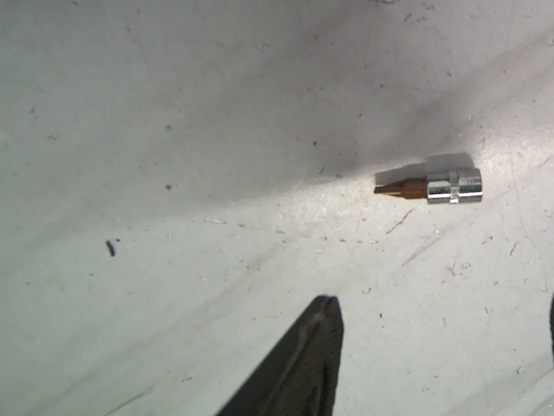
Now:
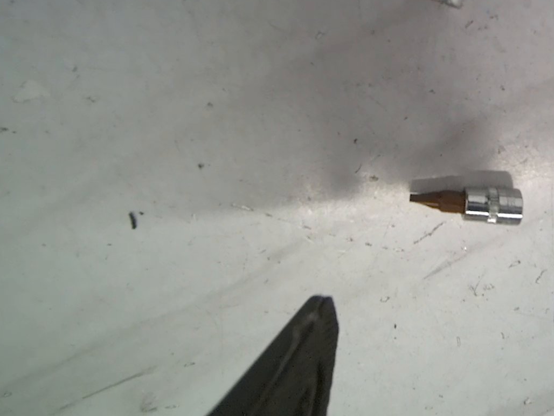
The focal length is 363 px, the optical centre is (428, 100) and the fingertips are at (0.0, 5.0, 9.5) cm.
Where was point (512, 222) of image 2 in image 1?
[474, 200]
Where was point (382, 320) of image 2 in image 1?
[368, 311]
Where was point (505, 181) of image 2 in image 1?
[465, 162]
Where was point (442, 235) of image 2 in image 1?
[413, 221]
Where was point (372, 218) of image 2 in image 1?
[342, 215]
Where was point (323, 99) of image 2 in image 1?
[278, 107]
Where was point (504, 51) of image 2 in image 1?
[445, 39]
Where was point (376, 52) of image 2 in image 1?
[322, 56]
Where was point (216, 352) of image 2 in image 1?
[211, 363]
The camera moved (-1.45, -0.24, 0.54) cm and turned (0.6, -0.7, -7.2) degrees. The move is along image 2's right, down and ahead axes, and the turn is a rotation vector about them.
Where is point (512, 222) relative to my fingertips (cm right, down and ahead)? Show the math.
In image 1: (474, 200)
Lens distortion: small
With the camera's turn undone = (474, 200) rotated by (-0.6, 0.7, 7.2) degrees = (465, 210)
Shift in x = 465 - 512 = -47 px
Pixels from centre = 465 - 428 = 37 px
Depth = (focal length * move right - pixels from centre * move ahead) / shift = (363 * (-1.45) - 37 * 0.54) / (-47) = (-526.35 - 19.98) / (-47) = -546.33 / (-47) = 11.6 cm
Right of the camera ~ 2.7 cm
Down from the camera ~ 3.6 cm
Offset = (right, down, depth) - fingertips = (2.7, 3.6, 11.6) - (0.0, 5.0, 9.5) = (2.7, -1.4, 2.1) cm
Between the fingers? no
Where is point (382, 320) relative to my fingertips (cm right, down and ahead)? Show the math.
In image 1: (368, 311)
Lens distortion: small
With the camera's turn undone = (368, 311) rotated by (-0.6, 0.7, 7.2) degrees = (346, 307)
Shift in x = 346 - 382 = -36 px
Pixels from centre = 346 - 428 = -82 px
Depth = (focal length * move right - pixels from centre * move ahead) / shift = (363 * (-1.45) - (-82) * 0.54) / (-36) = (-526.35 - (-44.28)) / (-36) = -482.07 / (-36) = 13.4 cm
Right of the camera ~ -1.7 cm
Down from the camera ~ 7.6 cm
Offset = (right, down, depth) - fingertips = (-1.7, 7.6, 13.4) - (0.0, 5.0, 9.5) = (-1.7, 2.6, 3.9) cm
Between the fingers? no
